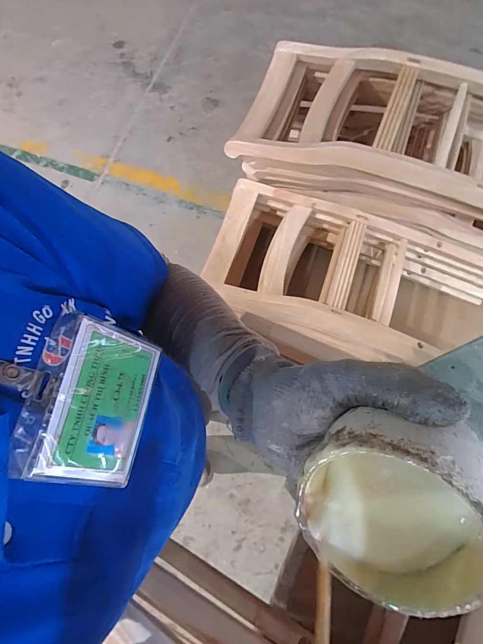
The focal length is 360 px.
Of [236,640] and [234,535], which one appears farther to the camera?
[234,535]

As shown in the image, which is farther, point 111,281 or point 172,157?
point 172,157

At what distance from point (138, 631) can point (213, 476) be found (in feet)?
3.08

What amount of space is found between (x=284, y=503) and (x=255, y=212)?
1037mm

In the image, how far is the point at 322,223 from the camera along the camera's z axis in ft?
3.88

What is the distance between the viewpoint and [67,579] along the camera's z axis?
0.714 ft

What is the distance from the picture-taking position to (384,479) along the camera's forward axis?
18.5 cm

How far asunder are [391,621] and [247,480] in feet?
2.69

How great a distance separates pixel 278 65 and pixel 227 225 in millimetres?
502

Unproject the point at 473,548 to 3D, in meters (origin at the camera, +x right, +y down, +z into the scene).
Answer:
(0.104, 0.102, 0.162)

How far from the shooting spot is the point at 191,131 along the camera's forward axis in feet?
5.54

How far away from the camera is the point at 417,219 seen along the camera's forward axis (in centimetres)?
113.3

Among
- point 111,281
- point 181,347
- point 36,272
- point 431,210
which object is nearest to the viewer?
point 36,272

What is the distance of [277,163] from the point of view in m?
1.02

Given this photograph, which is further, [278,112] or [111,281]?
[278,112]

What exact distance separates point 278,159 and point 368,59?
0.39m

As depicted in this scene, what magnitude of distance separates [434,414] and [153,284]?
237 mm

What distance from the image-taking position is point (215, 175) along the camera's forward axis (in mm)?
1626

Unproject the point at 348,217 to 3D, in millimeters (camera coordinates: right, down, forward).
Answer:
(334, -328, 1116)

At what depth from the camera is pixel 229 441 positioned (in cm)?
130.6

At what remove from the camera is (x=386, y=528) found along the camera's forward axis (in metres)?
0.18

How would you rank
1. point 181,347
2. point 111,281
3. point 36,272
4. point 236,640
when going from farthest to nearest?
point 236,640, point 181,347, point 111,281, point 36,272

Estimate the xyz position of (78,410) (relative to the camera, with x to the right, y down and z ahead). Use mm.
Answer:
(-101, 55, 223)
